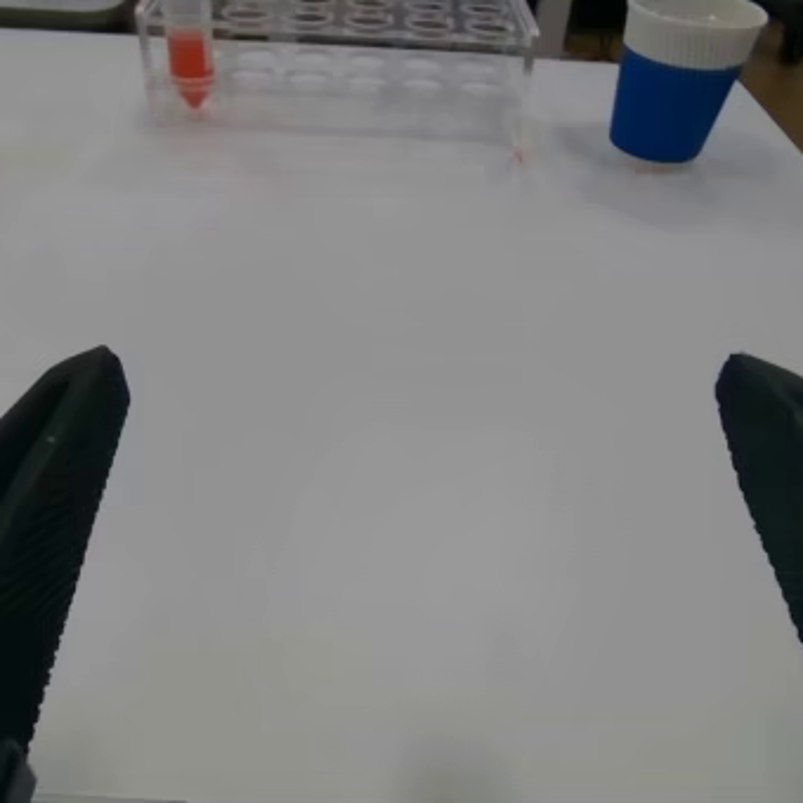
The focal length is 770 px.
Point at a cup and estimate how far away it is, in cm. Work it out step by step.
Pixel: (693, 27)
Endpoints: (619, 66), (734, 83)
Size in pixels = sqrt((734 - 619)^2 + (83 - 66)^2) = 116 px
Actual size: about 6.6 cm
Distance = focal length * actual size / size in pixels = 770 * 6.6 / 116 = 43.8 cm
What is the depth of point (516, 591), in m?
0.26
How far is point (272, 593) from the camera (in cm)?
25.6
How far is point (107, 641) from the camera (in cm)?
24.1
